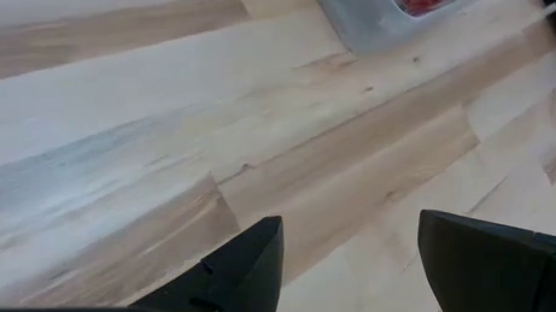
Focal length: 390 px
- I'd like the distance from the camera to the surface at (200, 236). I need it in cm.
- 22.9 centimetres
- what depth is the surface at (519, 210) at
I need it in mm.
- 373 millimetres
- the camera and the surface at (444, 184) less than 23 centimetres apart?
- no
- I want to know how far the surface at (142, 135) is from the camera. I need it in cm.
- 23.3 centimetres
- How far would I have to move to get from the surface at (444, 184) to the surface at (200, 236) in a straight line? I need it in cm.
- 22.1 centimetres
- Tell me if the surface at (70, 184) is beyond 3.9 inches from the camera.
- yes
